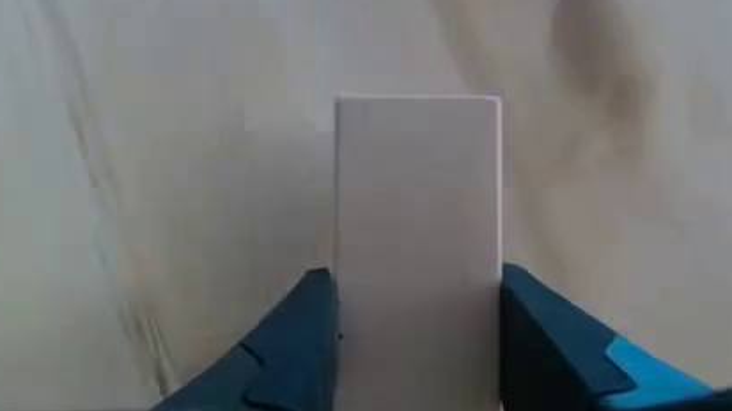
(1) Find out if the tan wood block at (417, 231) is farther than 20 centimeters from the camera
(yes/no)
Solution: no
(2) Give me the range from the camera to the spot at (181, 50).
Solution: I'd estimate 12.7 centimeters.
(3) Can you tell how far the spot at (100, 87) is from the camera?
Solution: The camera is 12.5 centimeters from the spot at (100, 87).
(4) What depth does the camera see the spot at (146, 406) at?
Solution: Roughly 12.2 centimeters.
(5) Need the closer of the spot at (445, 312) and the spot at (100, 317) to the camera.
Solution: the spot at (445, 312)
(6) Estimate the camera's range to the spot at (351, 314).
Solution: Estimated at 10.0 centimeters.
